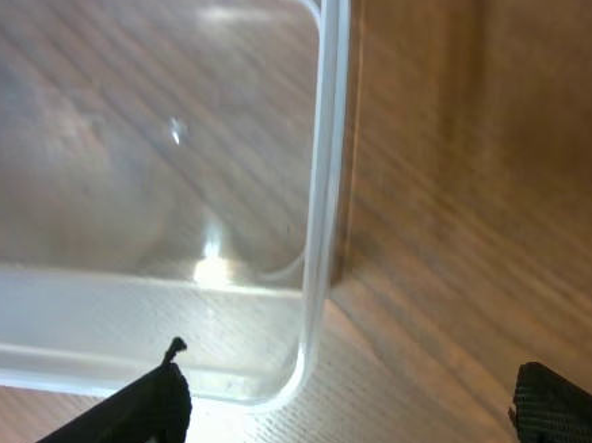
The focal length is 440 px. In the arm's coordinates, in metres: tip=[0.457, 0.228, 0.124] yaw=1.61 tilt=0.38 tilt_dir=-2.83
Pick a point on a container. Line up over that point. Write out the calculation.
Container: pixel (130, 117)
Spot straight below the gripper: (376, 291)
Error right in the image ≈ -0.132 m
Error up in the image ≈ 0.089 m
Image right, in the arm's axes = (cos(yaw), sin(yaw)) = (cos(1.61), sin(1.61)) = (-0.039, 0.999)
Image up, in the arm's axes = (-sin(yaw), cos(yaw)) = (-0.999, -0.039)
Move = error right × image right + error up × image up = -0.132 × (-0.039, 0.999) + 0.089 × (-0.999, -0.039) = (-0.084, -0.135) m
Target = tip + move = (0.457, 0.228) + (-0.084, -0.135) = (0.373, 0.093) m
Distance to move = √((-0.084)² + (-0.135)²) = 0.159 m
Lined up before moving (within 0.02 m)? 0.159 ≥ 0.02, so no
